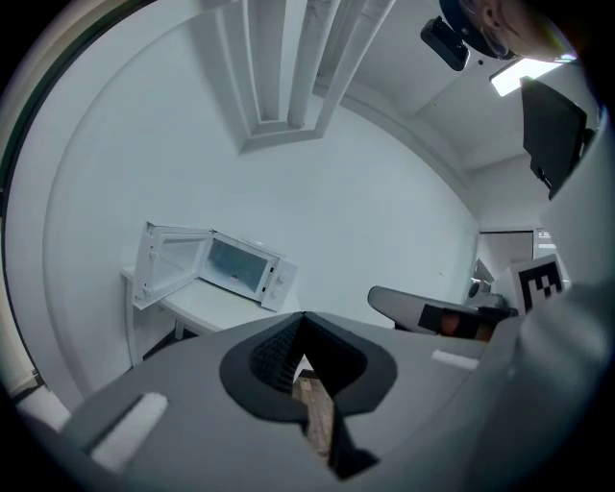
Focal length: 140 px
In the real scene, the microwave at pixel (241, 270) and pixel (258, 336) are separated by 877 mm, point to point.
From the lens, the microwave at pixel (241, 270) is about 853 mm away.
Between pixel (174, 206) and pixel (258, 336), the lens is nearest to pixel (258, 336).
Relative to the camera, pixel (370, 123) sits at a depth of 1122 mm.
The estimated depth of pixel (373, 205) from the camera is 1126 mm.
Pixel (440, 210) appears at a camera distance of 1279 mm.
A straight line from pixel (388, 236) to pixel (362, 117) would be 1194 mm long.
